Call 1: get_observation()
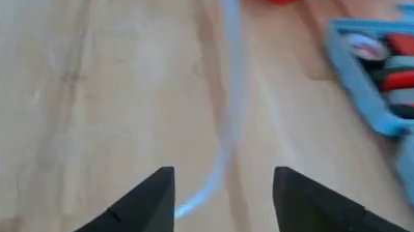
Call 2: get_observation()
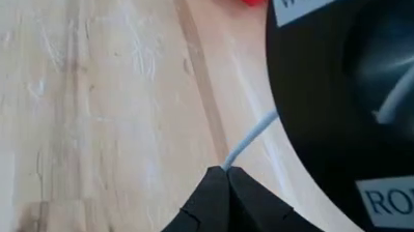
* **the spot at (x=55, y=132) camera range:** 21.0 centimetres
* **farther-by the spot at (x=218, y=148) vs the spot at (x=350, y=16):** 18.3 centimetres
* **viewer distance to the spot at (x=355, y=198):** 7.2 centimetres
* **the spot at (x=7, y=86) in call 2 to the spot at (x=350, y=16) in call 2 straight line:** 22.0 centimetres
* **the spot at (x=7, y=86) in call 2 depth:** 21.7 centimetres
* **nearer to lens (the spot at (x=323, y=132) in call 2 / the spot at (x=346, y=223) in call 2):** the spot at (x=323, y=132) in call 2
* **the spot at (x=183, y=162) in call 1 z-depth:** 20.5 centimetres
